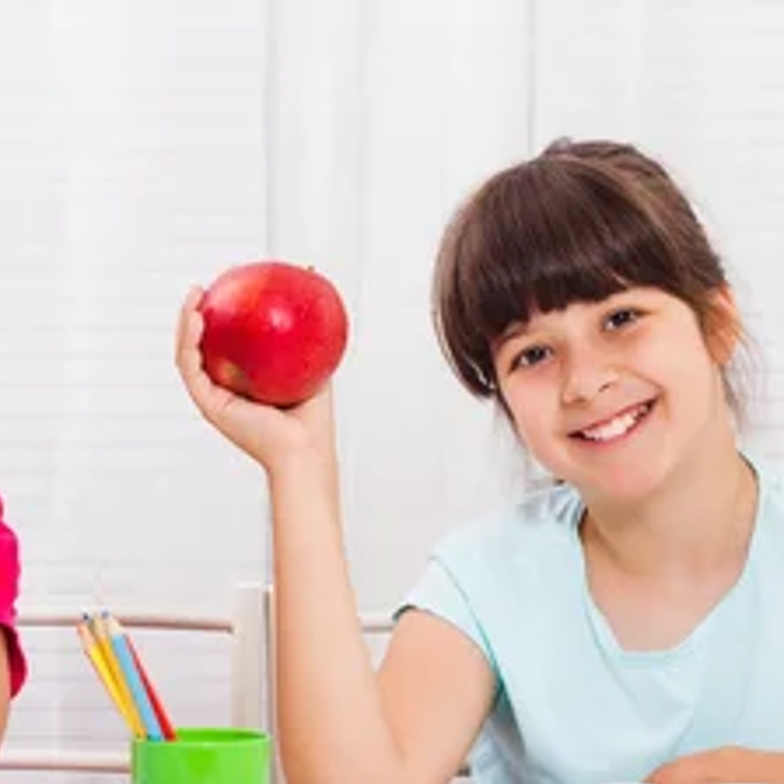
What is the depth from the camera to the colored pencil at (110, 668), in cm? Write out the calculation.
Opposite edges: (86, 613), (136, 738)
Actual size across the view: about 7.1 cm
Size in the image = sqrt((136 - 86)^2 + (738 - 613)^2) = 135 px
Focal length: about 4490 px
Depth = focal length * actual size / size in the image = 4490 * 7.1 / 135 = 236.1 cm
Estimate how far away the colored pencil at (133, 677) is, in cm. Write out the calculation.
Opposite edges: (104, 614), (159, 740)
Actual size across the view: about 7.3 cm
Size in the image = sqrt((159 - 104)^2 + (740 - 614)^2) = 137 px
Depth = focal length * actual size / size in the image = 4490 * 7.3 / 137 = 239.2 cm
